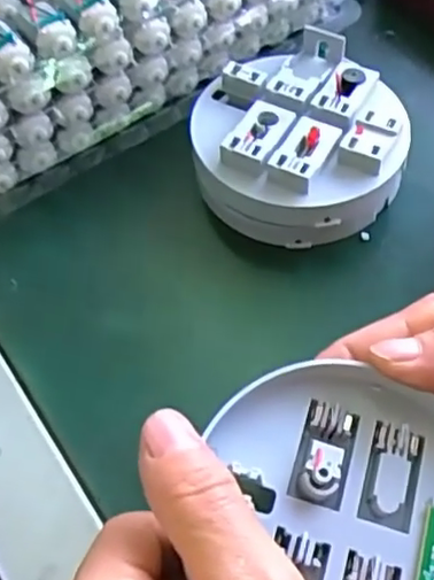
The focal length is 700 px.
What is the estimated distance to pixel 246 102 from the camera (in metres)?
0.349

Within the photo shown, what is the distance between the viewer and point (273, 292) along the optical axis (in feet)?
1.086

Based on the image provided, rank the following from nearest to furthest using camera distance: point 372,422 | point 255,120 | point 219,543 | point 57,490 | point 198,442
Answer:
1. point 219,543
2. point 198,442
3. point 372,422
4. point 57,490
5. point 255,120

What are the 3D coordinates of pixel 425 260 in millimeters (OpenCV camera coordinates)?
(102, -15, 334)

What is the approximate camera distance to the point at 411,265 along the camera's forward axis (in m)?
0.333

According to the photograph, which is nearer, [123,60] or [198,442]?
[198,442]

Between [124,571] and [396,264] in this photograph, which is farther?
[396,264]

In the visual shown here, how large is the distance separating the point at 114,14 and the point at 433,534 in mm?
265

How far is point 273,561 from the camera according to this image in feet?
0.611

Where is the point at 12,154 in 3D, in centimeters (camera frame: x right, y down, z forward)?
(-9.9, -6.6, 35.6)

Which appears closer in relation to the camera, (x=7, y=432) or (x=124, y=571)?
(x=124, y=571)

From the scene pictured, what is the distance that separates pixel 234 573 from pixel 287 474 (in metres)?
0.057

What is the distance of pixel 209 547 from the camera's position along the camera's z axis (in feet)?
0.613

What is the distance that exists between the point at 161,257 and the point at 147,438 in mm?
141

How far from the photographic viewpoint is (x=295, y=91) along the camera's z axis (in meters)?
0.336

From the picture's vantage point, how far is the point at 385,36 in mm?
413

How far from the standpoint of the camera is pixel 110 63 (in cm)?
35.3

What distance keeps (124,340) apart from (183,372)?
3.0 centimetres

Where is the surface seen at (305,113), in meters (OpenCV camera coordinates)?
(0.043, -0.085, 0.332)

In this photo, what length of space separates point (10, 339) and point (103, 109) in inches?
5.04

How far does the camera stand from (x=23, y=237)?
1.159 feet

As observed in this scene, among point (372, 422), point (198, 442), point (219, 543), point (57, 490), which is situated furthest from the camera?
point (57, 490)

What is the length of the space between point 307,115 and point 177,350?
12.7cm
